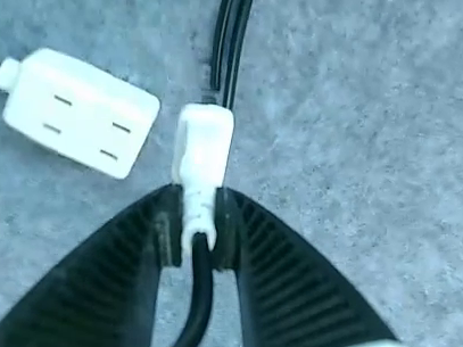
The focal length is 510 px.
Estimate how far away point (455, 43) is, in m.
0.191
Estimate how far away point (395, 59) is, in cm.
19.2
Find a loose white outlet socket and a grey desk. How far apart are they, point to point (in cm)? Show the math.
Loose white outlet socket: pixel (76, 113), depth: about 18.3 cm
Grey desk: pixel (449, 122), depth: about 20.1 cm
Gap in the image plane: about 14.0 cm
Depth gap = 20.1 - 18.3 = 1.8 cm
Straight-line distance = sqrt(gap in the image plane^2 + depth gap^2) = sqrt(14.0^2 + 1.8^2) = 14.1 cm
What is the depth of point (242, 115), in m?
0.200
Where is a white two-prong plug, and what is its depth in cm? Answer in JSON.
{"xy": [201, 149], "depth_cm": 13.8}
